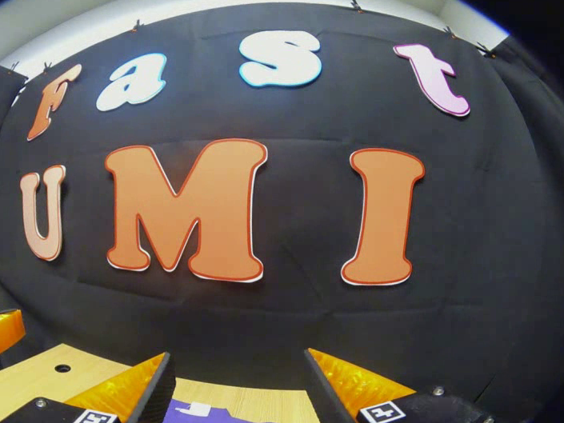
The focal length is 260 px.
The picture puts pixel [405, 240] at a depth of 48.7 cm.
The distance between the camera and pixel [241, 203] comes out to 48.3 cm.
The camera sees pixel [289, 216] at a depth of 48.5 cm.
